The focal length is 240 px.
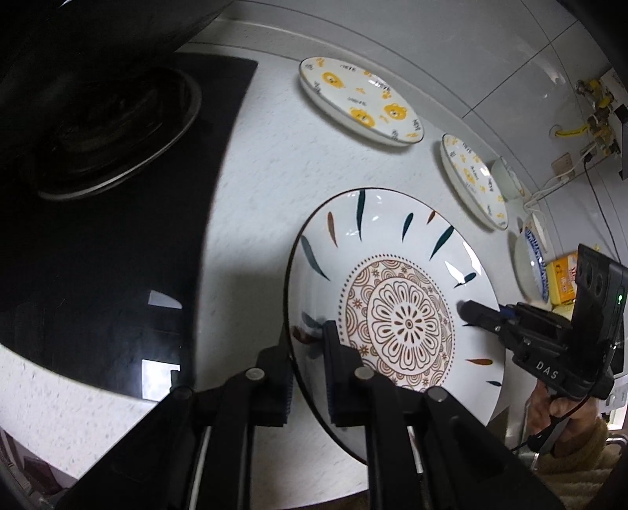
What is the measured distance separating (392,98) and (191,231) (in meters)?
0.365

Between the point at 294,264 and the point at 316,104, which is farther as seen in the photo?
the point at 316,104

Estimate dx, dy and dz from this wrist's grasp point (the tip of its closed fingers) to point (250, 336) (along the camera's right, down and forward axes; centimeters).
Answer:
(-3.7, 0.9, 0.7)

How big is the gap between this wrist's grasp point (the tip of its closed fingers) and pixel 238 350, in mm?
46

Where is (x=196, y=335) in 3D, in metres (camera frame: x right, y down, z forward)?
(-0.066, 0.041, 0.123)

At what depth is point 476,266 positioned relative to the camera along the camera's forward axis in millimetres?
163

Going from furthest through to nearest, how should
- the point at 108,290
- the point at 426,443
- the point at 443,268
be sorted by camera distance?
the point at 443,268 → the point at 108,290 → the point at 426,443

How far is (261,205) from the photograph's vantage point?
0.166 metres

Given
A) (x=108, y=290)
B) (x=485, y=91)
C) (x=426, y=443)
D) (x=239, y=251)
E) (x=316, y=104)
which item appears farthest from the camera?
(x=485, y=91)

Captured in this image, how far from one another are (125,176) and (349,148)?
209mm

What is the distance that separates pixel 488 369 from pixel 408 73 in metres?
0.452

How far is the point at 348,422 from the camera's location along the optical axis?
6.3cm

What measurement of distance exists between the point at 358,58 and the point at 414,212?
31.2 centimetres

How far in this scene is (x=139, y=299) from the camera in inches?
4.30

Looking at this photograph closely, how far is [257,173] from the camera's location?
0.174m

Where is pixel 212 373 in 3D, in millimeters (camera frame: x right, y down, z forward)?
(-57, 63, 121)

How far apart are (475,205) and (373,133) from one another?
18.9 cm

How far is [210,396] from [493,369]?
19.0 cm

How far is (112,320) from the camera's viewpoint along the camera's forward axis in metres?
0.098

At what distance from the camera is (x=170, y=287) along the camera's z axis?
0.394 feet

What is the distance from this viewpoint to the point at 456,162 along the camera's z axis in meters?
0.360

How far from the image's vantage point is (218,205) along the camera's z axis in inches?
6.01

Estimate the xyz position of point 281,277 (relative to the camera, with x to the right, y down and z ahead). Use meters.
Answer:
(-0.020, 0.009, 0.157)

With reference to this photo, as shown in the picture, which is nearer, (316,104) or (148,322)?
(148,322)

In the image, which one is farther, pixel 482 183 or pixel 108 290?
pixel 482 183

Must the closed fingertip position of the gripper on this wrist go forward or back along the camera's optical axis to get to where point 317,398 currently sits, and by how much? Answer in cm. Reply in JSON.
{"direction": "back", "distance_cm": 3.9}

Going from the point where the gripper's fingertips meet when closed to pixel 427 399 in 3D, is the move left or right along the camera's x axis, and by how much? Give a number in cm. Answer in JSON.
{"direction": "right", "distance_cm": 3.6}
